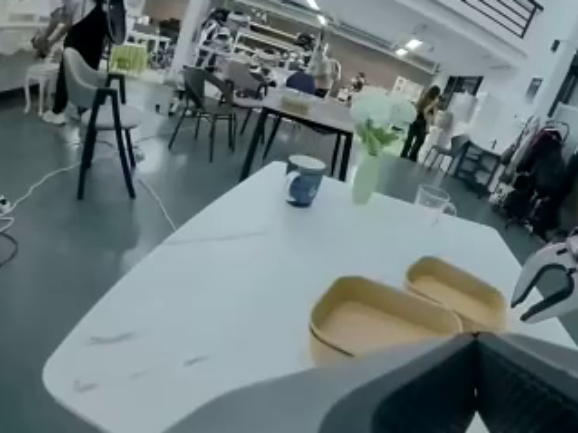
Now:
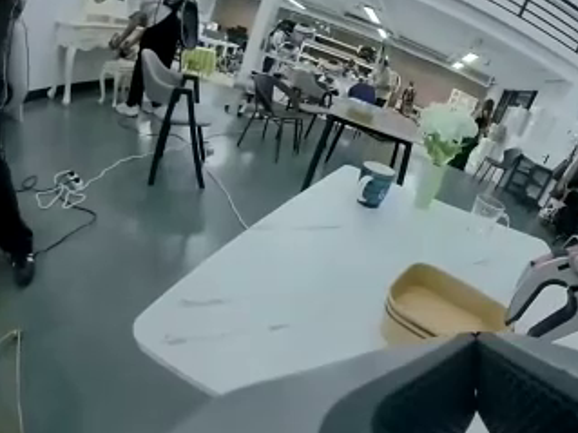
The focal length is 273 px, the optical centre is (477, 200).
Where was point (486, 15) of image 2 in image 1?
[430, 0]
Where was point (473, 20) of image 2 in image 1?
[417, 5]
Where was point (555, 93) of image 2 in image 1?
[500, 78]
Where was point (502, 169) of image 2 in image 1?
[450, 156]
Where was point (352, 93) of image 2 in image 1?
[290, 83]
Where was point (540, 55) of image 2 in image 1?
[485, 40]
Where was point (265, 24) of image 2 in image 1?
[197, 14]
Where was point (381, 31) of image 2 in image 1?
[320, 18]
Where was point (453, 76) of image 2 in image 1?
[397, 63]
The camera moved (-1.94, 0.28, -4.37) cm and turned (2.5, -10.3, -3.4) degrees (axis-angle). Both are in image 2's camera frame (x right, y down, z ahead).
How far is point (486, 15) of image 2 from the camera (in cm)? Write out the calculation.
In image 1: (430, 0)
Lens distortion: too large to triangulate
Depth by eye ≈ 324.1 cm
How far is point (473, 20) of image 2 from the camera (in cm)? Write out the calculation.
In image 1: (417, 5)
Lens distortion: too large to triangulate
Depth by eye ≈ 325.9 cm
